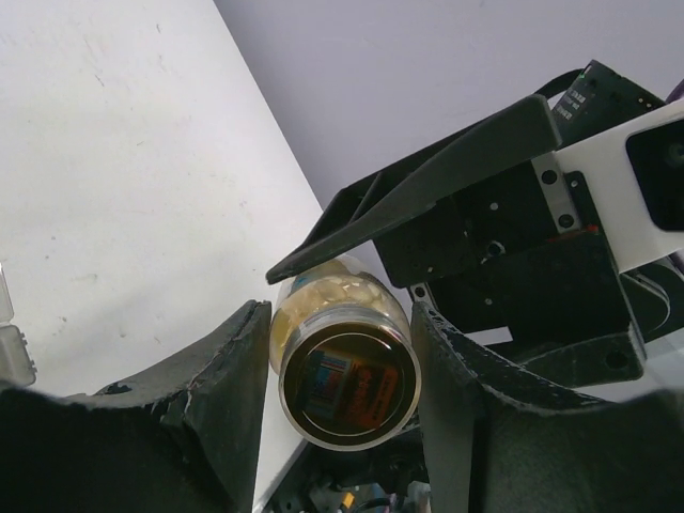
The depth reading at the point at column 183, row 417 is 0.068 meters.
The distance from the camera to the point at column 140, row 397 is 0.065 meters.
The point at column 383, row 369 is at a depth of 0.116 meters.
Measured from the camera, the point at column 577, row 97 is 0.216 meters away.
